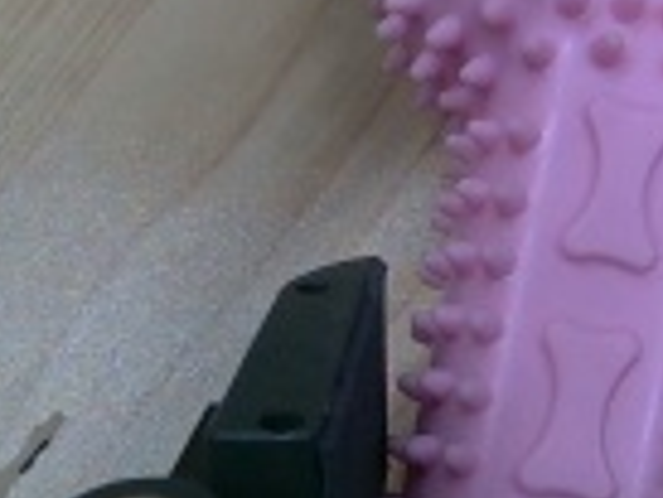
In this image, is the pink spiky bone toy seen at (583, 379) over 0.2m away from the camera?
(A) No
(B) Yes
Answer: (A)
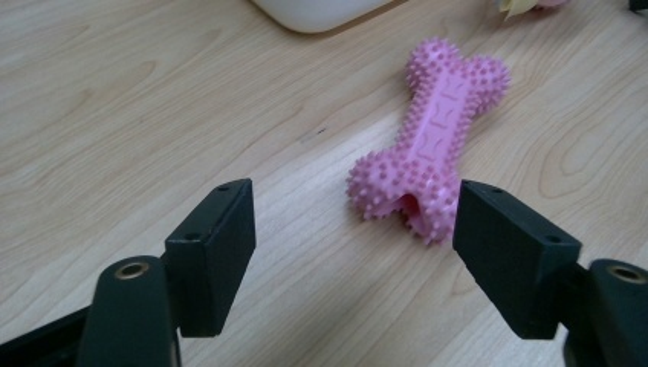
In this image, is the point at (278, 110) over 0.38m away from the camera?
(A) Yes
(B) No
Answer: (B)
